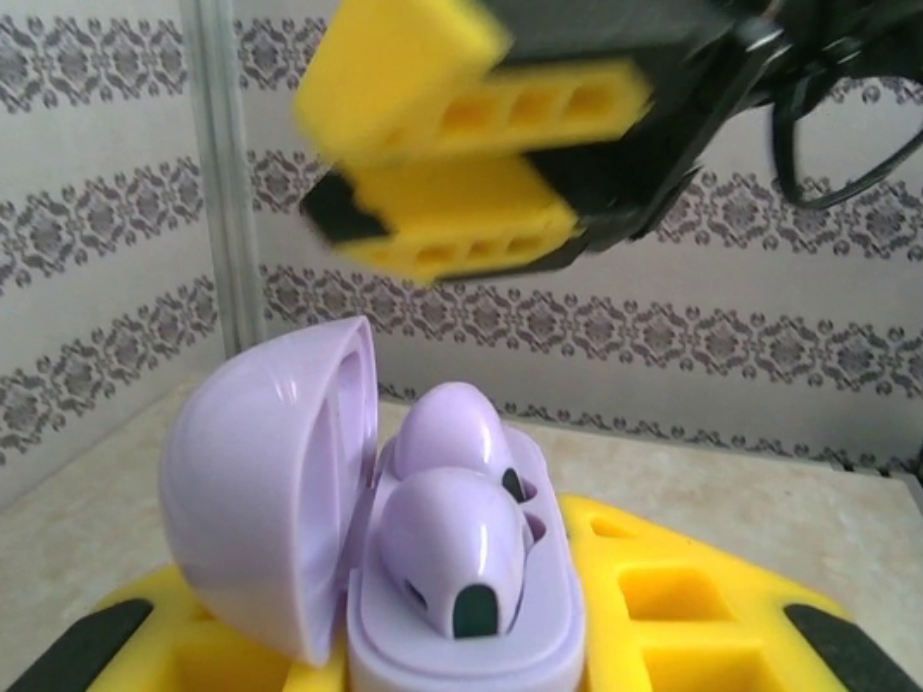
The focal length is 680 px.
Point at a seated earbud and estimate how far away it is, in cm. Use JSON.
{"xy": [455, 537], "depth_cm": 5.7}
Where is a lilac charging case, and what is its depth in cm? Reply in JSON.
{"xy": [278, 486], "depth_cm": 5.4}
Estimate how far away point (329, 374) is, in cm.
6.4
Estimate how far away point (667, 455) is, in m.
0.607
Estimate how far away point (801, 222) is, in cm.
60.1
